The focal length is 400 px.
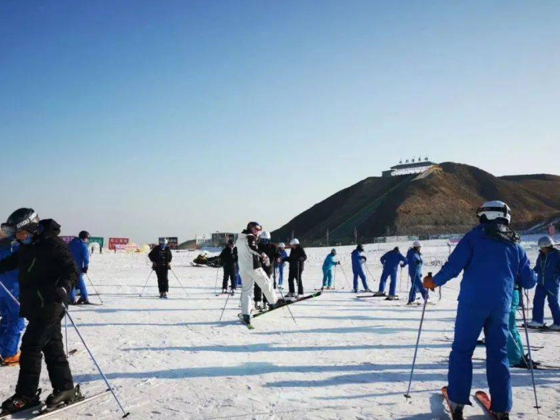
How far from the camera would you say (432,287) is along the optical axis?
436 cm

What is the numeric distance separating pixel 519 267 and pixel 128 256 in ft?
132

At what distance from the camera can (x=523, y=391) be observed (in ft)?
16.8

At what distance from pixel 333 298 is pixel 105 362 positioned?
9906mm

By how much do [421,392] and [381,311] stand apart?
6.89 m

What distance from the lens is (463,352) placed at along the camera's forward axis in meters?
4.05

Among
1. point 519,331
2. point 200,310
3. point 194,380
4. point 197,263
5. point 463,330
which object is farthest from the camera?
point 197,263

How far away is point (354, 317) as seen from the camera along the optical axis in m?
10.5

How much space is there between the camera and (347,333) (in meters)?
8.47

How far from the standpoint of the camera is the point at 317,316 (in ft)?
34.2

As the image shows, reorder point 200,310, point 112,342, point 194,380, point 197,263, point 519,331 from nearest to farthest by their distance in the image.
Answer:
point 194,380, point 112,342, point 519,331, point 200,310, point 197,263

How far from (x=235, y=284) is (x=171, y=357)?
10390 mm

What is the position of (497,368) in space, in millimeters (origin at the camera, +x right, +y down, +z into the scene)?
(2031, 1497, 3994)

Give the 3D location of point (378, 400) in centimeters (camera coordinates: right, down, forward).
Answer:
(109, 214, 467)

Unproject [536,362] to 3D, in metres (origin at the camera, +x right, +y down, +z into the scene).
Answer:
(3.71, 2.22, 6.21)

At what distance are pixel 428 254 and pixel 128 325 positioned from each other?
32.3 metres

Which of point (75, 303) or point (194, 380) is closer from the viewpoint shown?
point (194, 380)

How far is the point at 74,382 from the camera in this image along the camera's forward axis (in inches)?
191

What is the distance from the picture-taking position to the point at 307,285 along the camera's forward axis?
20.2m

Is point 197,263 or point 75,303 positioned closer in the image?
point 75,303

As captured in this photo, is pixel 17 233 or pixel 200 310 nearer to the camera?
pixel 17 233

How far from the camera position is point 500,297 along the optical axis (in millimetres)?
3988

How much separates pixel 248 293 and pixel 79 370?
4.19 m
